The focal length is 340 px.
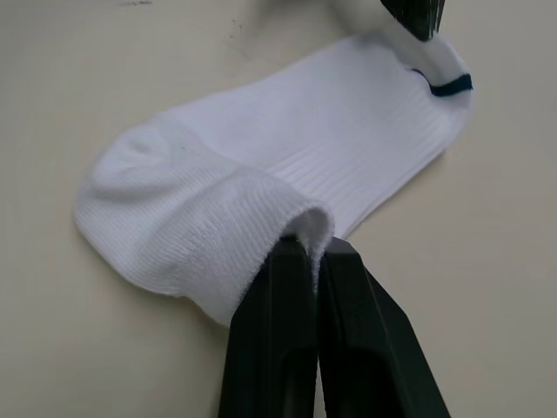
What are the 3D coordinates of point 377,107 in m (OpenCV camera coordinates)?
(0.046, -0.047, 0.159)

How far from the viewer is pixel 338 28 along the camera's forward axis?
183 millimetres

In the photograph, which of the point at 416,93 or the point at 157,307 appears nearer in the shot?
the point at 157,307

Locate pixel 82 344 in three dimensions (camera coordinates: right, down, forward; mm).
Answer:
(-51, 36, 88)

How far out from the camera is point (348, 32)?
18.5 centimetres

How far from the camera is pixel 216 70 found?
5.67 inches

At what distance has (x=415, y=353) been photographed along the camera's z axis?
0.059 m

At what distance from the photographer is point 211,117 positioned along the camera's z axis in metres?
0.131

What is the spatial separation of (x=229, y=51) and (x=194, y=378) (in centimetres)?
13.0

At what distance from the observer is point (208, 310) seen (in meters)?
0.087

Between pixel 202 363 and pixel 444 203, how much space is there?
119mm

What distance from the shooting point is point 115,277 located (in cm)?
9.7

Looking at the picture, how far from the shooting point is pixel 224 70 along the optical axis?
14.5cm

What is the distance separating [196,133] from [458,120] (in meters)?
0.130

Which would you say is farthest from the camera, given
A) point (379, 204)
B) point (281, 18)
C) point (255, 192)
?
point (281, 18)

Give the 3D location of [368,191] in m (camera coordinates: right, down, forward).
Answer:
(0.036, -0.007, 0.137)

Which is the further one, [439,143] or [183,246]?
[439,143]

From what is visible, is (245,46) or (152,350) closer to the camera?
(152,350)

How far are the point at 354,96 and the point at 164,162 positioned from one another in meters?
0.094

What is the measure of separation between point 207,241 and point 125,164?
4.6cm

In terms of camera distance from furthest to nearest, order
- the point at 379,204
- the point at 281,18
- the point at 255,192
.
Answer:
the point at 281,18, the point at 379,204, the point at 255,192

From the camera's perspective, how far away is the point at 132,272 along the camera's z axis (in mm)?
94

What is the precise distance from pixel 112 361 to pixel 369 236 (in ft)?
0.306
